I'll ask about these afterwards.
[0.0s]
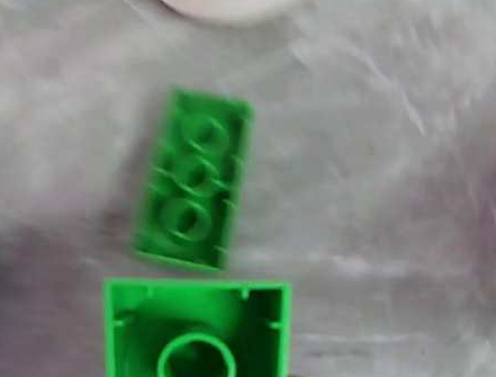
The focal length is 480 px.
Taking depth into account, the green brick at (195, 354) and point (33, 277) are 11 centimetres apart.
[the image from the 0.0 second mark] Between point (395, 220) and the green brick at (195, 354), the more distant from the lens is point (395, 220).
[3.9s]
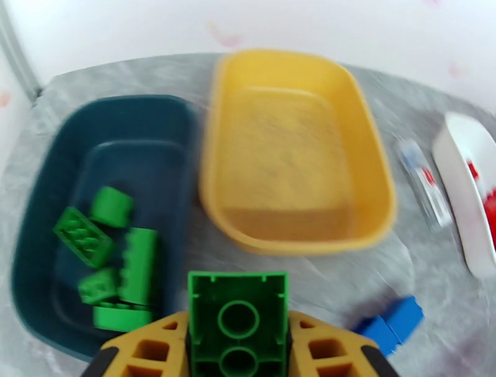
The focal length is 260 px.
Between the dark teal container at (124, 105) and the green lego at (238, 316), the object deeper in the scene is the dark teal container.
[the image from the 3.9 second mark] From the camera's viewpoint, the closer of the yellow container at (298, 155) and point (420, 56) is the yellow container at (298, 155).
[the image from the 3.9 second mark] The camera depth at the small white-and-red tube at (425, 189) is 26 centimetres.
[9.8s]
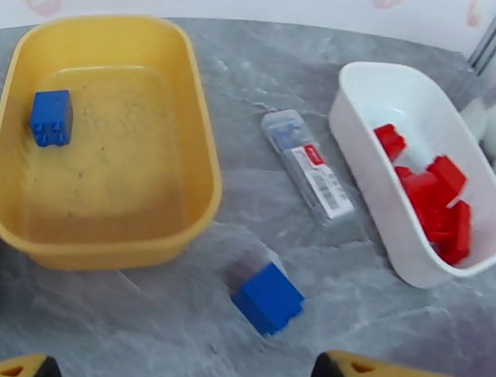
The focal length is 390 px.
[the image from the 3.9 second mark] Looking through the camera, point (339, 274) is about 23 centimetres away.
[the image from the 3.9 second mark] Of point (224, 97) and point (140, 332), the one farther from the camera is point (224, 97).
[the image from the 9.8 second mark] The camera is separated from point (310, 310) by 30 centimetres.
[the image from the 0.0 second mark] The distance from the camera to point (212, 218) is 16 centimetres.
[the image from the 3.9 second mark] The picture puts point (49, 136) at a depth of 30 centimetres.
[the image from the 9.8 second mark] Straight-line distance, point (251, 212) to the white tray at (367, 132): 13 centimetres.
